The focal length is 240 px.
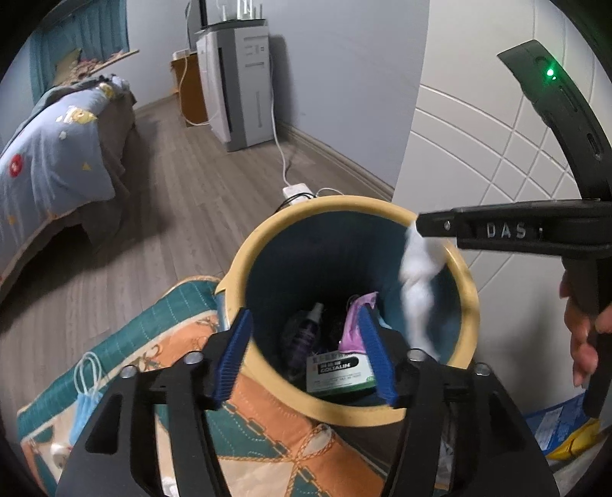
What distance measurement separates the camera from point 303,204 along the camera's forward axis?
0.28m

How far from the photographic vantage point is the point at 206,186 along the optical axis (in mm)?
777

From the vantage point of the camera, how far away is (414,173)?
0.38 meters

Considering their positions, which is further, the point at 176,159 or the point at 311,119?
the point at 176,159

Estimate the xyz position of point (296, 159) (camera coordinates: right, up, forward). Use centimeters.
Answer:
(-4.2, 37.1, 88.8)

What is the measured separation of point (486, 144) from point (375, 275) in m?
0.27

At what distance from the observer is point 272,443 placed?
0.14 meters

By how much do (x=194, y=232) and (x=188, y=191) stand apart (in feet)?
0.78

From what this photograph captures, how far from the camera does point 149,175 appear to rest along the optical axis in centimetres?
86.4

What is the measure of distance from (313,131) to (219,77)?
17.67 inches

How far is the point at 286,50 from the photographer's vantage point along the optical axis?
2.243ft

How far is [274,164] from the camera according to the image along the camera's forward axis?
86.0 cm

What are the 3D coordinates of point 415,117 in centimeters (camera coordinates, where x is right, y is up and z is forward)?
(18.2, 22.7, 31.7)

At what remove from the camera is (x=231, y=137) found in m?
0.90

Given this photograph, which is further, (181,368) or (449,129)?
(449,129)

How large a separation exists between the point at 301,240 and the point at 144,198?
0.81 metres

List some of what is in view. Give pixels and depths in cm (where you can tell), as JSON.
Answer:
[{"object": "purple wrapper", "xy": [354, 325]}, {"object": "blue face mask", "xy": [86, 386]}, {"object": "white tissue", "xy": [419, 291]}, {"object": "dark spray bottle", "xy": [306, 333], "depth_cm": 36.3}, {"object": "green-and-white box", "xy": [337, 373], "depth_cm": 31.1}, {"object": "teal-and-orange mat", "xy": [268, 432], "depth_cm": 14.5}]

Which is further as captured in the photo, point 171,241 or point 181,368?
point 171,241
